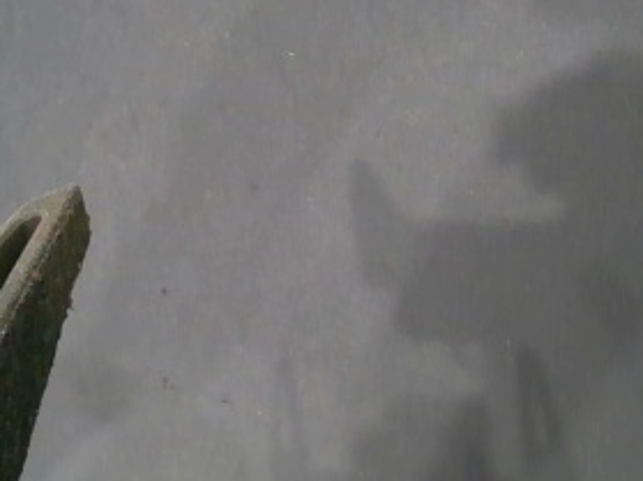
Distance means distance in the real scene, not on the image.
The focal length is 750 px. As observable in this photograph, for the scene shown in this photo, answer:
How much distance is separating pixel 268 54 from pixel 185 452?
194mm

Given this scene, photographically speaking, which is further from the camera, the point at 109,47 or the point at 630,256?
the point at 109,47

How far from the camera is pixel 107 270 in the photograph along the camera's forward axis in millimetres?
358

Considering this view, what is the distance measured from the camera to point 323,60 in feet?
1.006

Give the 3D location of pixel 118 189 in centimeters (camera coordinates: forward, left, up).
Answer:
(34.7, 9.5, 2.4)

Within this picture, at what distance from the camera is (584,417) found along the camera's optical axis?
0.995 feet

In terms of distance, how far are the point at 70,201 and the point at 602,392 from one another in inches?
9.68

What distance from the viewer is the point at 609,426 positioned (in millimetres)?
301

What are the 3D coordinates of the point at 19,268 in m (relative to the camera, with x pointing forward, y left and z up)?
(0.102, 0.041, -0.004)

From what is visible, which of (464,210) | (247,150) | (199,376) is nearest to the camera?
(464,210)

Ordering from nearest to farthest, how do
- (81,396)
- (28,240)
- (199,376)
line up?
(28,240), (199,376), (81,396)

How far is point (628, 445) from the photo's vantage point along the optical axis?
30.1cm

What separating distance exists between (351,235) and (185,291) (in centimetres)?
8.5

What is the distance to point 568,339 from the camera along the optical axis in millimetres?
300

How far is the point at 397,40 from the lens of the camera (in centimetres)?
29.6

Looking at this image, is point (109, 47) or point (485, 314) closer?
point (485, 314)

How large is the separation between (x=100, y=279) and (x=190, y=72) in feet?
0.362

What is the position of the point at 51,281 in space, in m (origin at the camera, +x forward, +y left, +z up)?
(0.109, 0.040, -0.006)

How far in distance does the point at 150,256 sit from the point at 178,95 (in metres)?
0.076

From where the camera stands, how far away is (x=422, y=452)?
0.327m

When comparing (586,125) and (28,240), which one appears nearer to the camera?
(28,240)

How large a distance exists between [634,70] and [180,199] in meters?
0.194

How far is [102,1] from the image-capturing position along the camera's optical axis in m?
0.331
